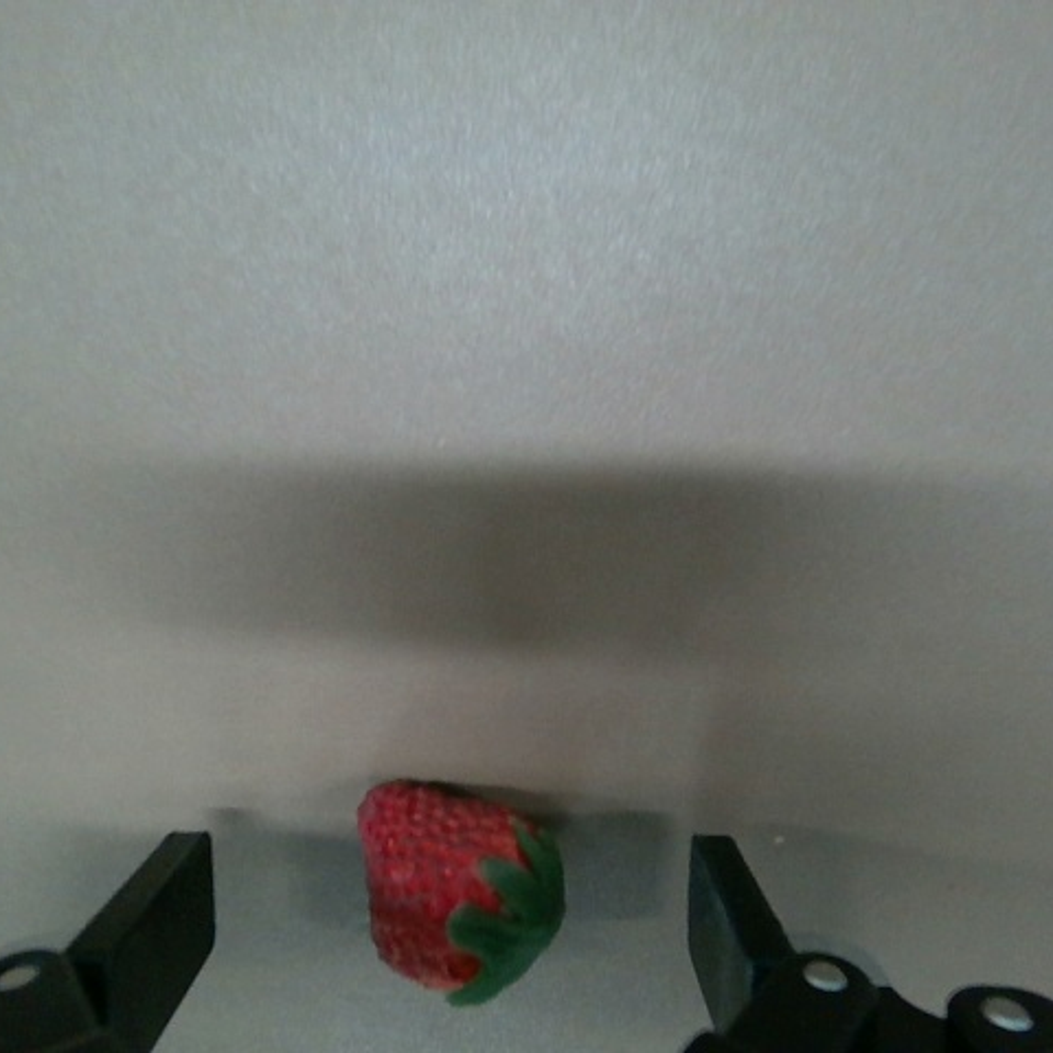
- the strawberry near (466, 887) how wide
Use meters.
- From the image, the width of the strawberry near (466, 887) is estimated at 0.031 meters.
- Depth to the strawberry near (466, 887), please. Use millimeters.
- From the viewpoint of this photo, the strawberry near (466, 887) is 130 millimeters away.
